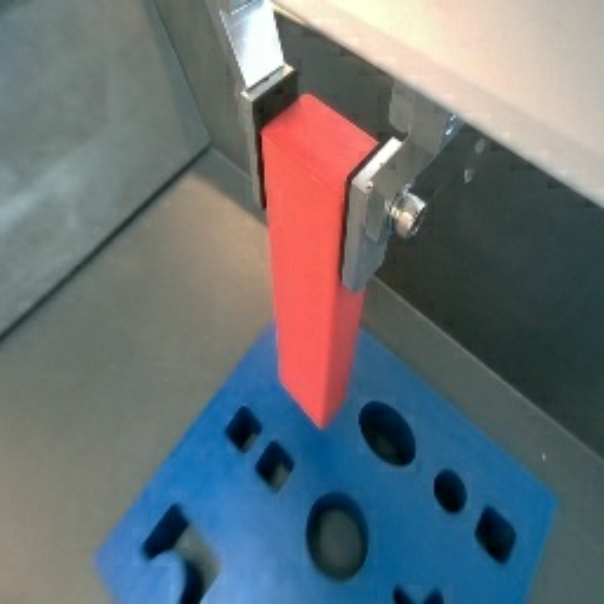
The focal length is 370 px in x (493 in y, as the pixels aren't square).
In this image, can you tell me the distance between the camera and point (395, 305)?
379 millimetres

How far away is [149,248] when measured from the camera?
1.407 ft

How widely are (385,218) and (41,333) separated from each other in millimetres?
412

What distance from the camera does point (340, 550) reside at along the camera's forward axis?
0.935ft

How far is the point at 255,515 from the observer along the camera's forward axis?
255 mm

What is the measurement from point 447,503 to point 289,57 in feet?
1.102

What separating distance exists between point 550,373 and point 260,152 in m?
0.300

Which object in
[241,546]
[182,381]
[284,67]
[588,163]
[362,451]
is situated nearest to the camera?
[588,163]

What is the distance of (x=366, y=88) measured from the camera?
1.056 ft

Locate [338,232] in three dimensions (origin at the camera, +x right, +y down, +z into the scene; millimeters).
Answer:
(14, -17, 122)

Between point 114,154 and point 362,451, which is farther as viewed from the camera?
point 114,154

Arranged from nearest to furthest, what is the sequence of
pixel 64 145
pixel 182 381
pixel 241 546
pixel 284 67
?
pixel 284 67, pixel 241 546, pixel 182 381, pixel 64 145

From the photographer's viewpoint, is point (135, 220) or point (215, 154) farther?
point (215, 154)

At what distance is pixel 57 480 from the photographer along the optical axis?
0.321 metres

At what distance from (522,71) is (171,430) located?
1.096ft

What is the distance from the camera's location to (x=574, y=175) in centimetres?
6.2

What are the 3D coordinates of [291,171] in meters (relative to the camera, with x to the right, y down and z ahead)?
(-0.001, -0.033, 0.122)

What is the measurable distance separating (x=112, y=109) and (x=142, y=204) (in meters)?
0.090

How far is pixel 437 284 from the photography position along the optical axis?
34.9cm

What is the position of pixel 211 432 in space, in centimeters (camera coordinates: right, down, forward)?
(-6.5, 7.6, 28.2)

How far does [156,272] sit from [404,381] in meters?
0.281

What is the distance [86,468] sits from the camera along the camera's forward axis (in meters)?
0.324

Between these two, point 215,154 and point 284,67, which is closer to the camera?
point 284,67
